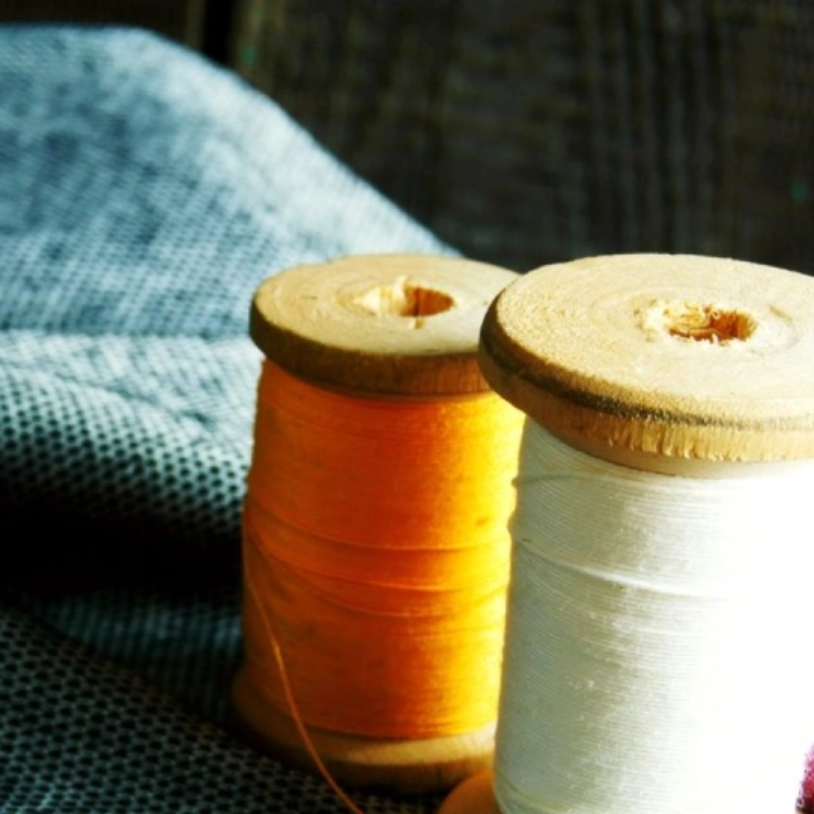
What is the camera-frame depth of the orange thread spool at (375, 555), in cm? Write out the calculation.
Edge pixels: (392, 255), (368, 785)
Physical size across the view ≈ 4.4 cm
Size in the image = √((392 - 368)² + (785 - 255)²) = 531 px
Focal length ≈ 4720 px
Distance = focal length · physical size / size in the image = 4720 · 4.4 / 531 = 39.1 cm
